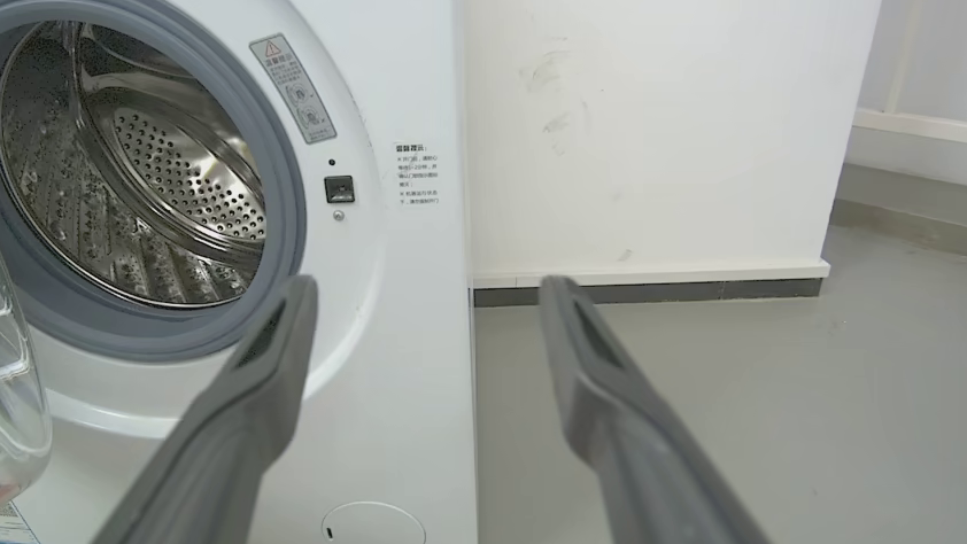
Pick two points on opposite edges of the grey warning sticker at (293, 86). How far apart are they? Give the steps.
Actual span ~ 8.2 cm
Edge pixels: (265, 38), (325, 139)
Span in pixels = sqrt((325 - 265)**2 + (139 - 38)**2) = 117 px
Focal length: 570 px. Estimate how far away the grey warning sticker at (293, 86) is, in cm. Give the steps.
Depth = focal length * actual span / span in pixels = 570 * 8.2 / 117 = 39.9 cm
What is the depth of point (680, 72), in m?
0.928
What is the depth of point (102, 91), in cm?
81.6
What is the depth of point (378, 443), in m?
0.553
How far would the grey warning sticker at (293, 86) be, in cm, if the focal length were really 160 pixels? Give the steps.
Depth = focal length * actual span / span in pixels = 160 * 8.2 / 117 = 11.2 cm
